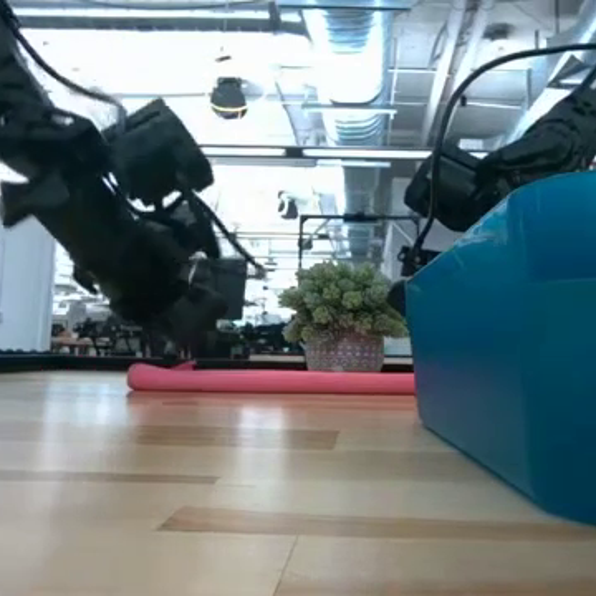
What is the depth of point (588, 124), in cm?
46.4
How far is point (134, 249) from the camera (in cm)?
44.3
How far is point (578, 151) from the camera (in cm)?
46.5
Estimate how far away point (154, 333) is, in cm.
43.9
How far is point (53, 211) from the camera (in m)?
0.391
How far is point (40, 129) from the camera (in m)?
0.387
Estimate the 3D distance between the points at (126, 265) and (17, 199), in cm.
8.9
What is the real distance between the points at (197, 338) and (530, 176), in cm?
32.1
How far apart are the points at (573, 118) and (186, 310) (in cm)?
36.7
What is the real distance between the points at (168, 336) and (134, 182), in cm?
12.1
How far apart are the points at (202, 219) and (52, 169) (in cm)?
12.7
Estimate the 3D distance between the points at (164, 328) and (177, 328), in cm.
1.2
